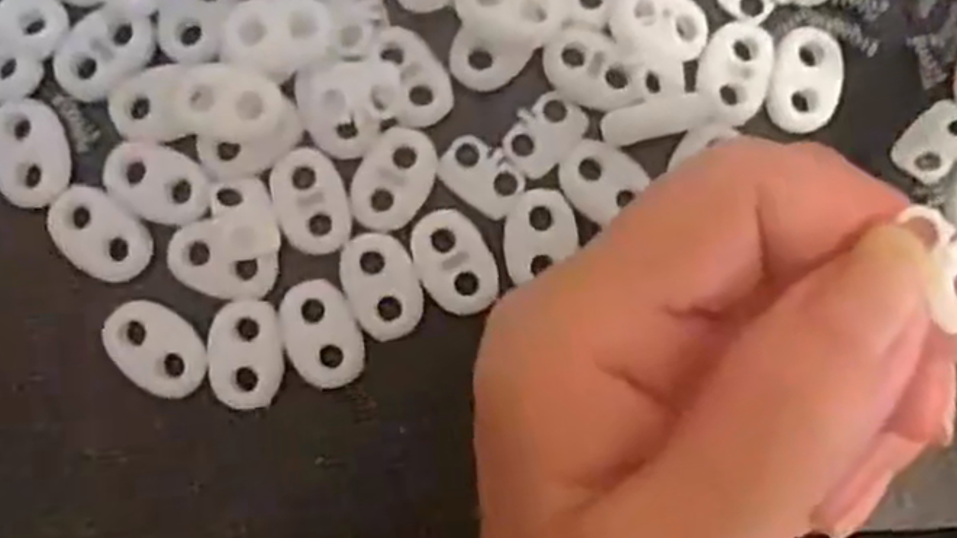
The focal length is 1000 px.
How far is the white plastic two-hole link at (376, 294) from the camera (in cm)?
20.6
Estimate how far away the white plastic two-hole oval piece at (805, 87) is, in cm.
21.4
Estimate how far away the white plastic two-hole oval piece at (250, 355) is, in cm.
20.3
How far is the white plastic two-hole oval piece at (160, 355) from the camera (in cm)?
20.2
